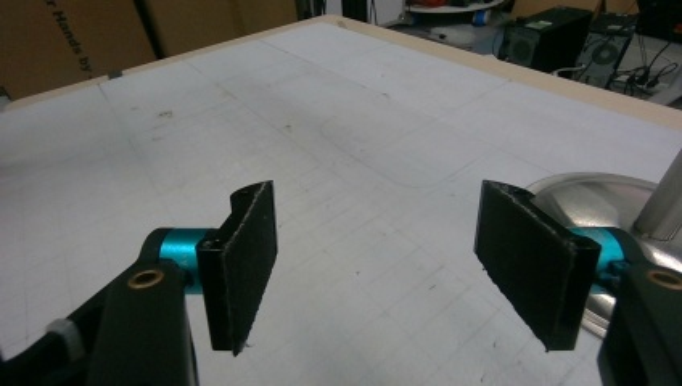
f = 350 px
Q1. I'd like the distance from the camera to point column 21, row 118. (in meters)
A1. 0.423

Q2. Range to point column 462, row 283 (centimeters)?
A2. 20.3

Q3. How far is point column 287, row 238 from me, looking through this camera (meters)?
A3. 0.240

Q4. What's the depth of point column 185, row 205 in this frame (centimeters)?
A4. 27.5

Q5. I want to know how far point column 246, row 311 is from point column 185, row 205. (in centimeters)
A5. 22.2

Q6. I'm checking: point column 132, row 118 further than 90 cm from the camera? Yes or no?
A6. No.

